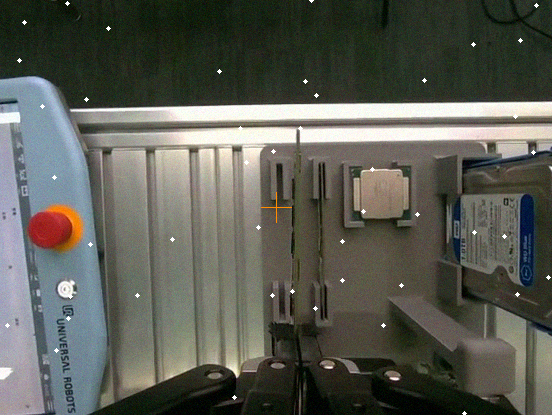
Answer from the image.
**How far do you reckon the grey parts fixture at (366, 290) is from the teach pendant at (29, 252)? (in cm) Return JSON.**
{"answer_cm": 29.1}

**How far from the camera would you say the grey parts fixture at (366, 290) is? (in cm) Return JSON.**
{"answer_cm": 34.6}

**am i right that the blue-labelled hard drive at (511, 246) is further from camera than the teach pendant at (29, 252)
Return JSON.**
{"answer": false}

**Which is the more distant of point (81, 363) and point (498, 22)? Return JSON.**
{"answer": "point (498, 22)"}

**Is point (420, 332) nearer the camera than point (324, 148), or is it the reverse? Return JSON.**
{"answer": "point (420, 332)"}

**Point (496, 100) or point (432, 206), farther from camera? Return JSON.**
{"answer": "point (496, 100)"}

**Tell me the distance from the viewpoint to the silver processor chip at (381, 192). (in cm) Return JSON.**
{"answer_cm": 33.2}

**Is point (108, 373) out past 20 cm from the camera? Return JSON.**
{"answer": true}

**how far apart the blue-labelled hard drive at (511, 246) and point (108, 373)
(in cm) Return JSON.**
{"answer_cm": 35.5}

